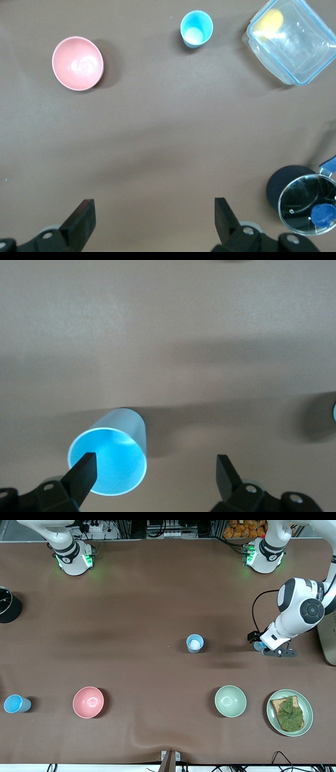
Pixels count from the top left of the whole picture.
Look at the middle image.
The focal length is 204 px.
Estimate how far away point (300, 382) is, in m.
0.273
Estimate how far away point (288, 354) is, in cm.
26.2
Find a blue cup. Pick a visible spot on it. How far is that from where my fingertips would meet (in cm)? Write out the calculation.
Where the fingertips would meet: pixel (157, 464), depth: about 16.4 cm
Blue cup: pixel (110, 452), depth: about 26.1 cm
Forward = object depth - fingertip depth = 26.1 - 16.4 = 9.7 cm
Right of the fingertips: about -6.6 cm
Down from the fingertips: about 2.0 cm
Distance = sqrt(forward^2 + right^2 + down^2) = sqrt(9.7^2 + (-6.6)^2 + 2.0^2) = 11.9 cm
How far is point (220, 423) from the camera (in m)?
0.283
